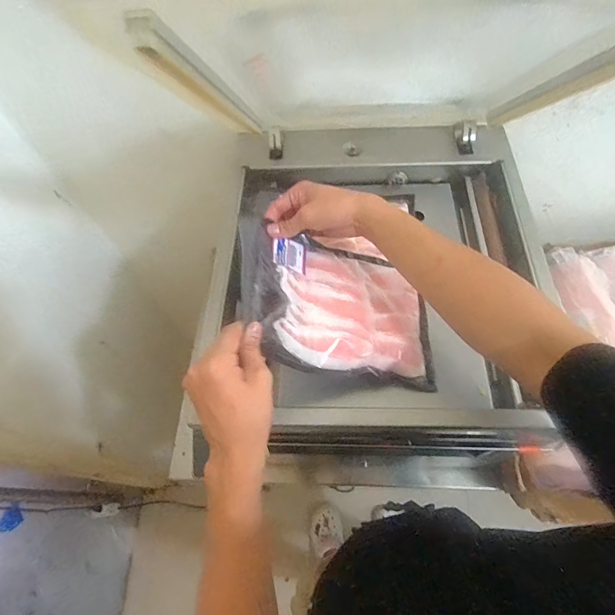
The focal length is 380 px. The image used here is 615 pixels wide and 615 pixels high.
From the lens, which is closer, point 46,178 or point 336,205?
point 336,205

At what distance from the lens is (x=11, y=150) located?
0.772 metres

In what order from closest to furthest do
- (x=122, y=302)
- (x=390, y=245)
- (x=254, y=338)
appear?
(x=254, y=338), (x=390, y=245), (x=122, y=302)

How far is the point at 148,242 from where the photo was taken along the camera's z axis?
3.720ft

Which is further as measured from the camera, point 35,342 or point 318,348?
point 35,342

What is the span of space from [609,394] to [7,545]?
2.158m

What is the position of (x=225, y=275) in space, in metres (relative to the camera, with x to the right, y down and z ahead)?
(-0.121, -0.046, 0.568)

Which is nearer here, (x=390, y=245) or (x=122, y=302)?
(x=390, y=245)

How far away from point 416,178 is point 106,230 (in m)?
0.810

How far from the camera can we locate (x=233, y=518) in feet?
1.185

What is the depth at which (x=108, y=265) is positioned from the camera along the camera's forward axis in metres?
1.069

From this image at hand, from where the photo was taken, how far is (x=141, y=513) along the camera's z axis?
1485 mm

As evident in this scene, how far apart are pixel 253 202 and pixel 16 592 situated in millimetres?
1888

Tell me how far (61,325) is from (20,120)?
0.449 meters

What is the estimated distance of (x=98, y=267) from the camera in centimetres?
104.2

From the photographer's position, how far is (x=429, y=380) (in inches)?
20.04

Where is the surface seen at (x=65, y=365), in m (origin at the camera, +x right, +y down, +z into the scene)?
(-0.618, 0.149, 0.981)

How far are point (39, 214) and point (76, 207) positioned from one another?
0.337ft

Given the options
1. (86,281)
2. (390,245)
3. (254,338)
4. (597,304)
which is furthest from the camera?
(86,281)

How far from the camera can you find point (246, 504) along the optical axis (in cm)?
36.1

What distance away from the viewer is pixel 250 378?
36.9cm

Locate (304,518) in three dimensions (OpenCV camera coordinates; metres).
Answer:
(-0.011, 0.789, 1.396)

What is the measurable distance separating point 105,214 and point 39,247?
0.194 m
